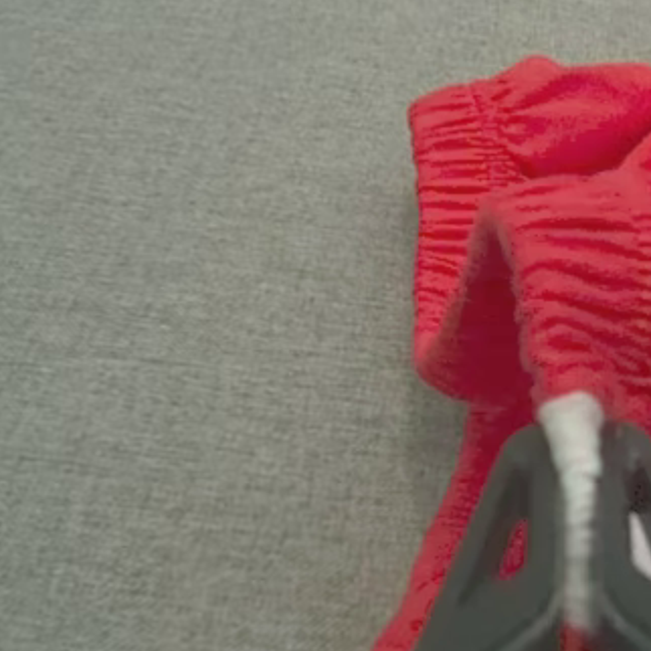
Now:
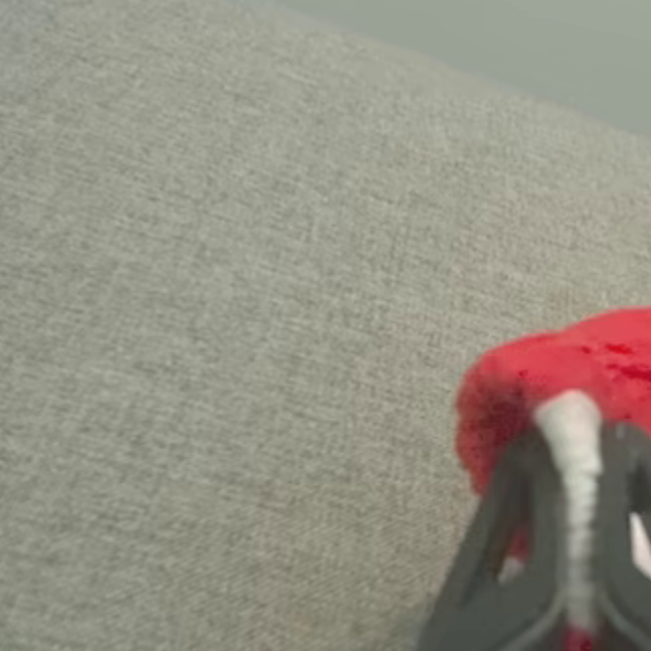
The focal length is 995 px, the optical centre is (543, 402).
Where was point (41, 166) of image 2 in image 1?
out of view
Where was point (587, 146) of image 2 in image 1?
out of view
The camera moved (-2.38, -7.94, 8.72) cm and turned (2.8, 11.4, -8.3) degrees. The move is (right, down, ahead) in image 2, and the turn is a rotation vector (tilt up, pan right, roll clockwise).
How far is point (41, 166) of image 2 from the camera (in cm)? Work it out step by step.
Same point in image 1: out of view, so can't triangulate
Estimated depth ≈ 18.2 cm
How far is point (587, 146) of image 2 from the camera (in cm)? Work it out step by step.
Same point in image 1: out of view, so can't triangulate
Estimated depth ≈ 28.6 cm
